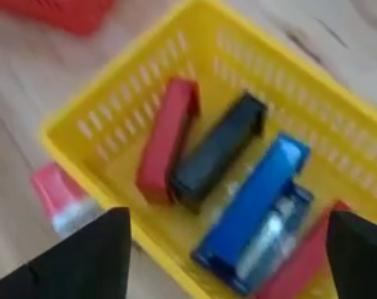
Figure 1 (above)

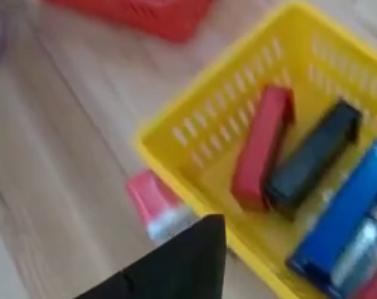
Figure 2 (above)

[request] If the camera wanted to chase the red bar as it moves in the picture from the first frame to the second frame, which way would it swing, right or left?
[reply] Right.
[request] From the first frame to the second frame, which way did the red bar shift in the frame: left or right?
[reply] Right.
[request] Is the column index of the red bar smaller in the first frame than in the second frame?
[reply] Yes.
